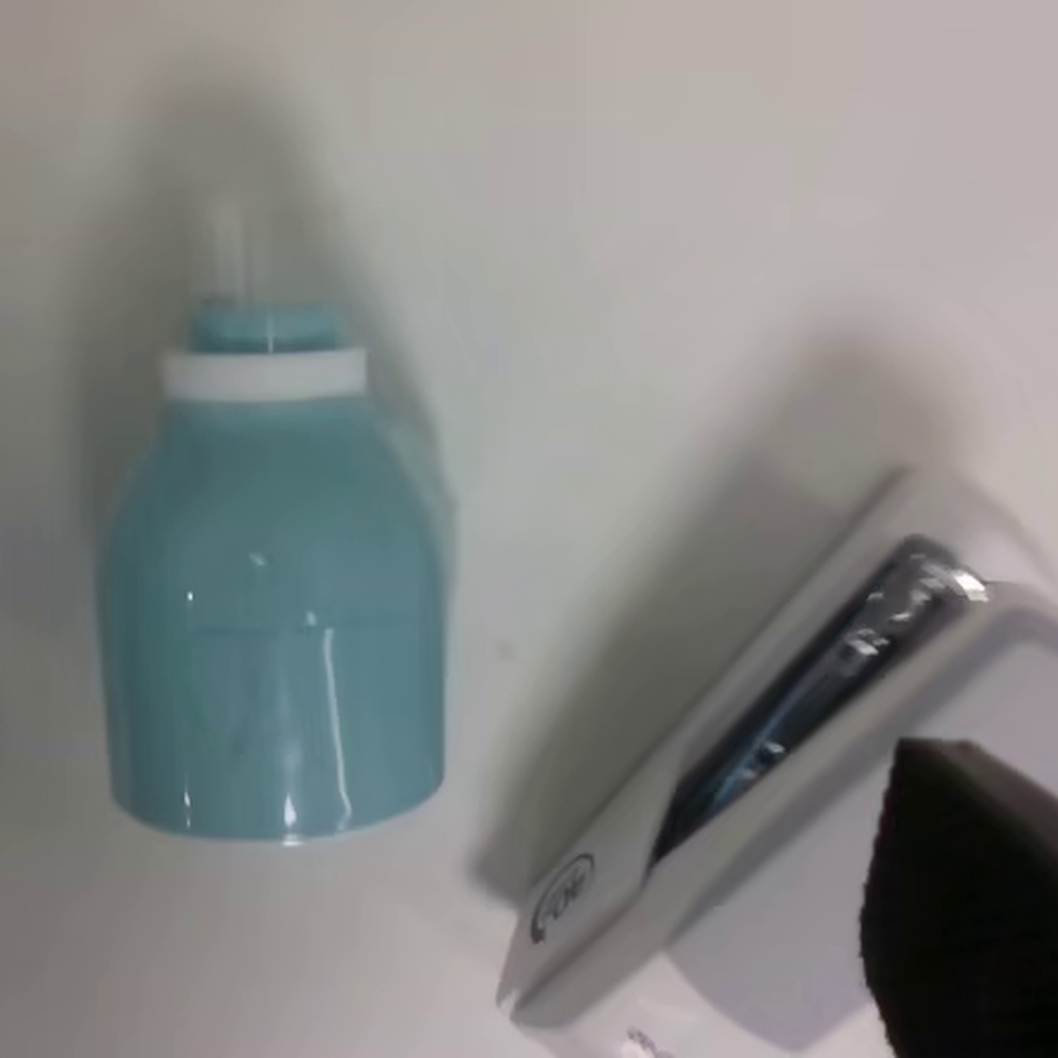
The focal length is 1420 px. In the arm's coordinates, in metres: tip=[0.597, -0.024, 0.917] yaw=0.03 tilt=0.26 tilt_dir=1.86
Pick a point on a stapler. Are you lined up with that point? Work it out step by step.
Stapler: at (810, 821)
Spot straight below the gripper: (405, 592)
Error right in the image ≈ 0.068 m
Error up in the image ≈ -0.041 m
Image right, in the arm's axes = (cos(yaw), sin(yaw)) = (cos(0.03), sin(0.03)) = (1.000, 0.030)
Image up, in the arm's axes = (-sin(yaw), cos(yaw)) = (-0.030, 1.000)
Move = error right * image right + error up * image up = 0.068 * (1.000, 0.030) + (-0.041) * (-0.030, 1.000) = (0.069, -0.039) m
New position = tip + move = (0.597, -0.024) + (0.069, -0.039) = (0.666, -0.063) m
Distance to move = sqrt(0.069^2 + (-0.039)^2) = 0.079 m
Lined up (within 0.02 m)? 0.079 >= 0.02, so no
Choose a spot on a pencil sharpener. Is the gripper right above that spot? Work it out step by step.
Pencil sharpener: at (266, 634)
Spot straight below the gripper: (405, 592)
Error right in the image ≈ -0.021 m
Error up in the image ≈ -0.004 m
Image right, in the arm's axes = (cos(yaw), sin(yaw)) = (cos(0.03), sin(0.03)) = (1.000, 0.030)
Image up, in the arm's axes = (-sin(yaw), cos(yaw)) = (-0.030, 1.000)
Move = error right * image right + error up * image up = -0.021 * (1.000, 0.030) + (-0.004) * (-0.030, 1.000) = (-0.021, -0.005) m
New position = tip + move = (0.597, -0.024) + (-0.021, -0.005) = (0.576, -0.029) m
Distance to move = sqrt((-0.021)^2 + (-0.005)^2) = 0.022 m
Lined up (within 0.02 m)? 0.022 >= 0.02, so no
